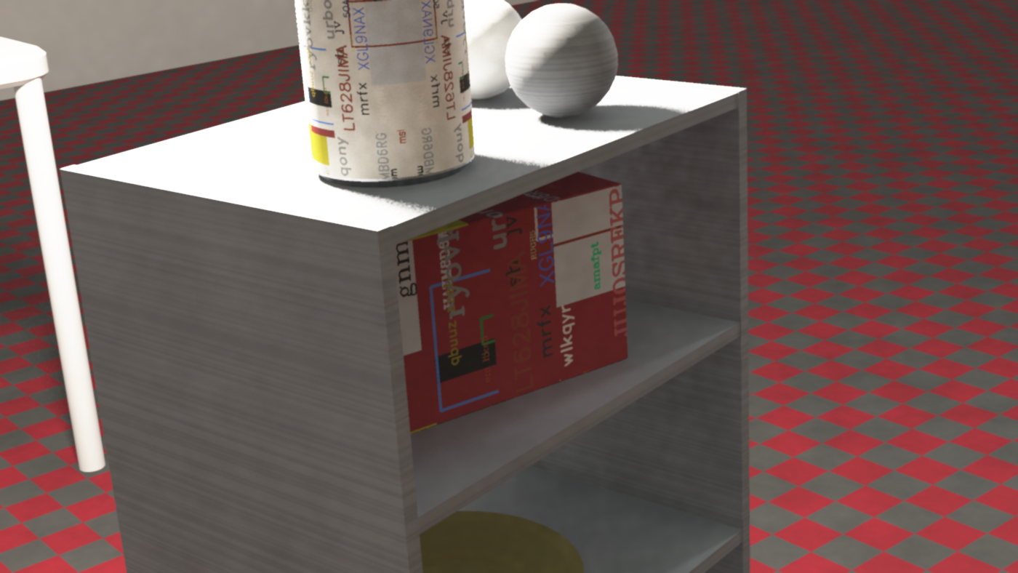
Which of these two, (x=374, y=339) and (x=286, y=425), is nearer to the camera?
(x=374, y=339)

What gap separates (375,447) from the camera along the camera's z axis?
62.5 centimetres

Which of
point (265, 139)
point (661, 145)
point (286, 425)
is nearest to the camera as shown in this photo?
point (286, 425)

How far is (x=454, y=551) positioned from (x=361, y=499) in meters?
0.22

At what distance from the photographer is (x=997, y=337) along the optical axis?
182.8 centimetres

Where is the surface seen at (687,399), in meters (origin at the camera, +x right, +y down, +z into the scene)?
(0.105, 0.066, 0.868)

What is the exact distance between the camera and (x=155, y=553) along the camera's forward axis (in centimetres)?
76.2

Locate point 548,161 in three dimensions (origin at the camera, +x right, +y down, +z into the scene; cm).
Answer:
(1.8, -5.7, 67.2)

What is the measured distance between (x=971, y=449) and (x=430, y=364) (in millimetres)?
994

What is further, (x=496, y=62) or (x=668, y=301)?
(x=668, y=301)

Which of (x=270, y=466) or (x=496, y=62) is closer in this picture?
(x=270, y=466)

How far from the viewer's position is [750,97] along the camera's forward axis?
10.415 feet

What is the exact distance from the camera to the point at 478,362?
728 millimetres

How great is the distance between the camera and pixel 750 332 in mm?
1894

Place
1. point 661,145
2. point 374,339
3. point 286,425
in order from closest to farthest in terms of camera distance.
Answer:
point 374,339 → point 286,425 → point 661,145

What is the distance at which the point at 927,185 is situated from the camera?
247.3cm

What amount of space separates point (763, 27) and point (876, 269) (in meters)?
1.99

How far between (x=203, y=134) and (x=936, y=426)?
1.06 metres

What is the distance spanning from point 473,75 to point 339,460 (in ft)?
0.78

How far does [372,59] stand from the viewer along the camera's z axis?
24.57 inches

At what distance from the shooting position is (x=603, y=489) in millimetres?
930

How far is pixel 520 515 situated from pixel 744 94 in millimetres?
293

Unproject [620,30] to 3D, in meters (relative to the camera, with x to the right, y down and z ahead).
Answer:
(0.306, -0.703, 4.063)
